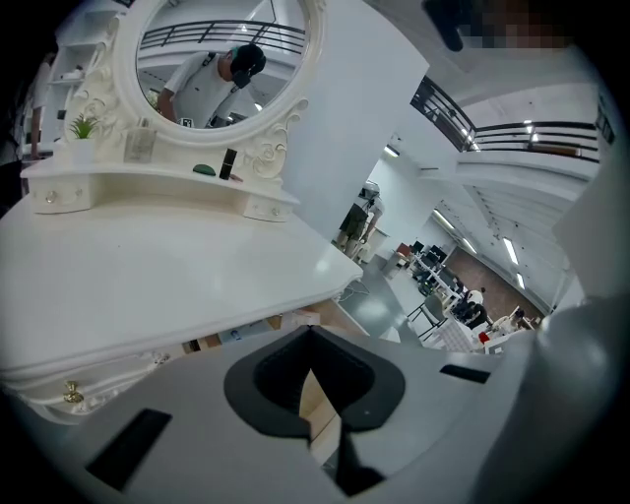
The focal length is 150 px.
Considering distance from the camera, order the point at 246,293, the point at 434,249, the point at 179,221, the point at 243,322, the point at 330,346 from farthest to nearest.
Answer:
the point at 434,249
the point at 179,221
the point at 246,293
the point at 243,322
the point at 330,346

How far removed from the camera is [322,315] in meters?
0.405

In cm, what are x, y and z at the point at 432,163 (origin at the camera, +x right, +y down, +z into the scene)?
(256.6, -188.0, 239.2)

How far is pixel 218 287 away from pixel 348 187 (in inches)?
31.15

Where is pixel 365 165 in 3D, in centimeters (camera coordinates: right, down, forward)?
(29.0, -47.1, 72.4)

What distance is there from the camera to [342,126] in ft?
1.997

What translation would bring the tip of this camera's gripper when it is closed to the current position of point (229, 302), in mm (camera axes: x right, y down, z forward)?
(-120, 16, 70)

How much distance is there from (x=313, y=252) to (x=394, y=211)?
12.402 ft

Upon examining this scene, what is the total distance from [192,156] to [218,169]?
0.264 feet

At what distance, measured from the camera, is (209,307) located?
15.9 cm

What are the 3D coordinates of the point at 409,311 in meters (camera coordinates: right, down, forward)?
(1.856, 1.151, 2.428)

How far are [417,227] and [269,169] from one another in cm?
448.8

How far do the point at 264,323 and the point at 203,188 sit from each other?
0.362 meters

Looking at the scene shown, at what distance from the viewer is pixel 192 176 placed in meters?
0.252

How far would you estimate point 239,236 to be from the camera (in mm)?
320

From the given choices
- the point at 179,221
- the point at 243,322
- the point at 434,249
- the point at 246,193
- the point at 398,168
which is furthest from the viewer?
the point at 434,249

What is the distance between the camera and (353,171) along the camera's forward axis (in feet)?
2.410

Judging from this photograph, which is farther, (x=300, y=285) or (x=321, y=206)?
(x=321, y=206)

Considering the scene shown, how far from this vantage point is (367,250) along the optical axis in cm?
304.4

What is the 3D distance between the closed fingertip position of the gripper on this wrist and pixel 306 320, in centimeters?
29.8

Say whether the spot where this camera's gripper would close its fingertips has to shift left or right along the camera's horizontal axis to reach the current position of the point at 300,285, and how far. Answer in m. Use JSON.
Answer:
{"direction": "left", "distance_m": 0.031}

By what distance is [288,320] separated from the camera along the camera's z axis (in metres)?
0.351

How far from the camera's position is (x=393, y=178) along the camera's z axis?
3088mm

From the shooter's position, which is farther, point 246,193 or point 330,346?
point 246,193

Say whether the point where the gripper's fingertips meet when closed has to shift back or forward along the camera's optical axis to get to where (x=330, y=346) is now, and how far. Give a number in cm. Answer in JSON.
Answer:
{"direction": "back", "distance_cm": 3.1}

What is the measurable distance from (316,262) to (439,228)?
547.0 centimetres

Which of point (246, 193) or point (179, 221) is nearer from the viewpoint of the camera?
point (179, 221)
